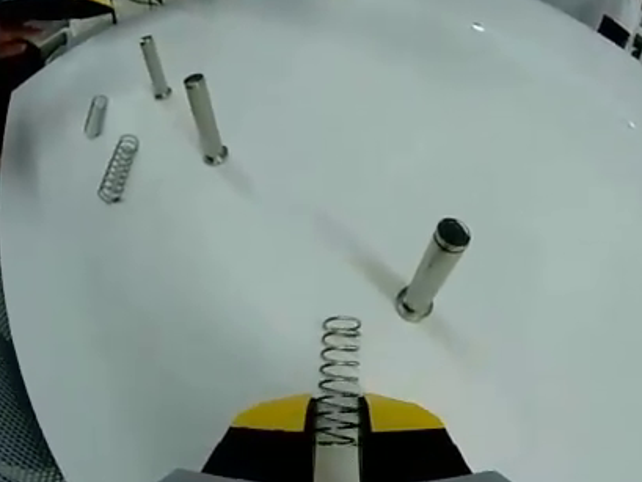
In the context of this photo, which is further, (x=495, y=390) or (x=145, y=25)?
(x=145, y=25)

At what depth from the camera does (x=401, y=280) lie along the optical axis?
0.153m

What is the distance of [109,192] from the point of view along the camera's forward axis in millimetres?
188

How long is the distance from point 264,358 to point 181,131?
0.572 feet

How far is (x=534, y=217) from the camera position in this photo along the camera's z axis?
0.573ft

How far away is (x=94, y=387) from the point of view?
0.396 ft

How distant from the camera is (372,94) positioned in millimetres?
240

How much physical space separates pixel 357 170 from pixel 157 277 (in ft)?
0.412

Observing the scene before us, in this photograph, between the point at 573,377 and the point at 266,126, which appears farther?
the point at 266,126

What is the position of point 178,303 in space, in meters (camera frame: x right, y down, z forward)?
(-0.068, 0.029, 0.146)

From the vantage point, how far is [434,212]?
17.5cm

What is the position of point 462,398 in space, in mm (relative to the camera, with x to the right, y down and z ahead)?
(60, 66, 121)

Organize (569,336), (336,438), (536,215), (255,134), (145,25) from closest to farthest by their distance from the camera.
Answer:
(336,438) → (569,336) → (536,215) → (255,134) → (145,25)

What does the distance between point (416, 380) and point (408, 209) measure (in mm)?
91

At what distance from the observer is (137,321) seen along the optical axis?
141 millimetres

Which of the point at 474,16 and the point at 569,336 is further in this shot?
the point at 474,16

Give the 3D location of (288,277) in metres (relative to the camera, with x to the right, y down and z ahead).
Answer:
(-0.015, 0.017, 0.154)

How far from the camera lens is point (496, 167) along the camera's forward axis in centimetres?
19.8

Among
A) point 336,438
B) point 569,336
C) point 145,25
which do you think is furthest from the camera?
point 145,25

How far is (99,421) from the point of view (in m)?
0.112

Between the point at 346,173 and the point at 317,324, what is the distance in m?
0.091

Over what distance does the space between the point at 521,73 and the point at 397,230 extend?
289mm

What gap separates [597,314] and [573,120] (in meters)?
0.216
